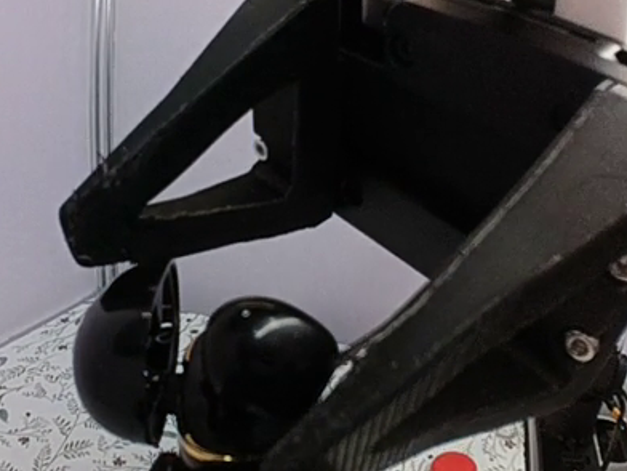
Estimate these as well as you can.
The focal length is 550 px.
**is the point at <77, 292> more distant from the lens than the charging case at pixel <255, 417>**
yes

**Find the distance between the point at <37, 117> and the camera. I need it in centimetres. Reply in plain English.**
From where the picture was taken, the point at <37, 117> is about 74.5 cm away.

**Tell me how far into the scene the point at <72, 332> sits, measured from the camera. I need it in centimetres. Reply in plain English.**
The depth of the point at <72, 332> is 76.5 cm.

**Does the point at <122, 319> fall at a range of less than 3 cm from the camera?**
no

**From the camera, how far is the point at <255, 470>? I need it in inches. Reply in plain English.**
Along the camera's viewing axis, the point at <255, 470> is 2.6 in out.

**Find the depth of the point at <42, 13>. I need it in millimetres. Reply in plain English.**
From the viewpoint of this photo, the point at <42, 13> is 711 mm away.

